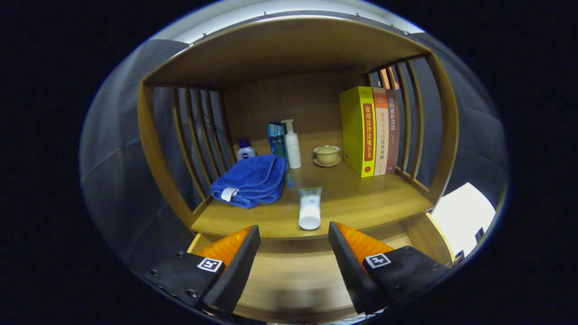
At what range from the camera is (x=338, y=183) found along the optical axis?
35.6 centimetres

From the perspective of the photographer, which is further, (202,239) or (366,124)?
(366,124)

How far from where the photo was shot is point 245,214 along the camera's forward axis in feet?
0.929

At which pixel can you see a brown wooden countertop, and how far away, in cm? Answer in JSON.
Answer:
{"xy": [361, 199], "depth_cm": 27.9}

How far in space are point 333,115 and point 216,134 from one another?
0.387 meters

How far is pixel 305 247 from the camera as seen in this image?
0.298 metres

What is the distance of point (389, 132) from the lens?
30.8 cm

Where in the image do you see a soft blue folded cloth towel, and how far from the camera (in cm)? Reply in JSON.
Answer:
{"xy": [253, 180], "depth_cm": 31.7}

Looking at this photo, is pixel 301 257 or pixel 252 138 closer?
pixel 301 257

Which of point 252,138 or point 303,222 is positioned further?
point 252,138

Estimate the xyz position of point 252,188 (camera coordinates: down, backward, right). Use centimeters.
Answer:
(4.8, -30.7, -8.5)

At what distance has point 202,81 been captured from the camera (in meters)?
0.278

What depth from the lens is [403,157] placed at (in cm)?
30.7

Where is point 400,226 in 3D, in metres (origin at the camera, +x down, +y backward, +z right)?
(0.172, -0.275, 0.279)

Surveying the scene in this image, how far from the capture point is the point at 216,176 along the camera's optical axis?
39.2 centimetres

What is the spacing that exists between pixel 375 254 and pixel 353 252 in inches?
0.66

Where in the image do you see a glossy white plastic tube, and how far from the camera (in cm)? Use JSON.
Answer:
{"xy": [310, 210], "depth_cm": 22.9}

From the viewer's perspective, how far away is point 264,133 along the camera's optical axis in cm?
49.5

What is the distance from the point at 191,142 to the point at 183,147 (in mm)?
38

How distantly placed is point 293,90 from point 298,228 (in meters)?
0.459
